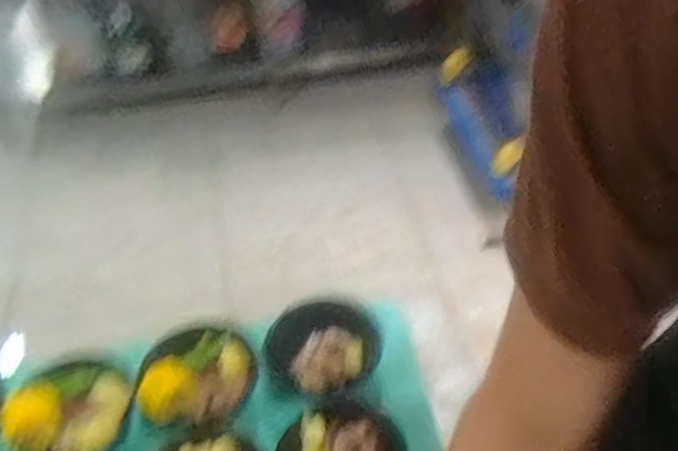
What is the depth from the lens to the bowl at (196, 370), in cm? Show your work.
Opposite edges: (138, 377), (256, 377)
True size parallel to the image plane ≈ 13.6 cm
Apparent size = 256 − 138 = 118 px
Focal length ≈ 620 px
Distance = focal length × true size ÷ apparent size = 620 × 13.6 ÷ 118 = 71.5 cm
